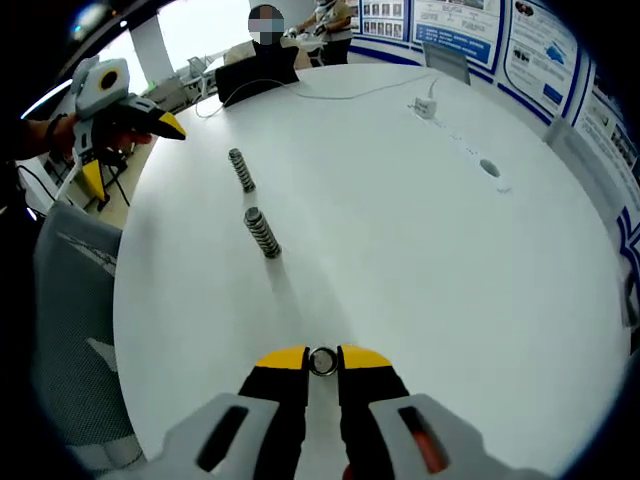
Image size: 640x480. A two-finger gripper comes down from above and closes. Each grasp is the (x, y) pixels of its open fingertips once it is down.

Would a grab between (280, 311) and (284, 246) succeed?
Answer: No

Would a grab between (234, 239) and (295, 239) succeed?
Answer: Yes

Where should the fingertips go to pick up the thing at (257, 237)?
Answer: [[243, 226], [285, 246]]

